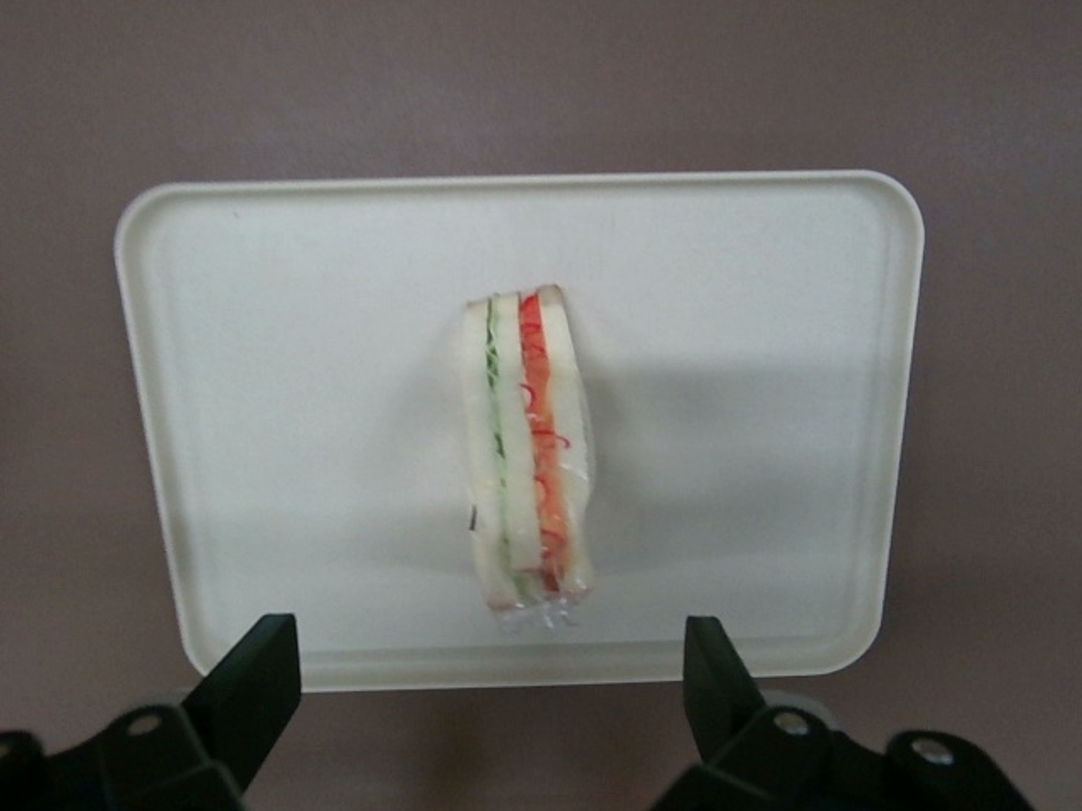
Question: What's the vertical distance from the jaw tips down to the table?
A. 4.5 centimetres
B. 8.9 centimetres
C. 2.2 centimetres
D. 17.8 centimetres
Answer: D

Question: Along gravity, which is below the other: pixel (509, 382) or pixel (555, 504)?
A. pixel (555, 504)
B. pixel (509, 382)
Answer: B

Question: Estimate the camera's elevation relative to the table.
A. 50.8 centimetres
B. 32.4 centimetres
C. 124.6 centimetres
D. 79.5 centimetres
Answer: B

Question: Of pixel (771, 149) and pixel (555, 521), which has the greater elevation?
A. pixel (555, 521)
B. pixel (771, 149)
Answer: A

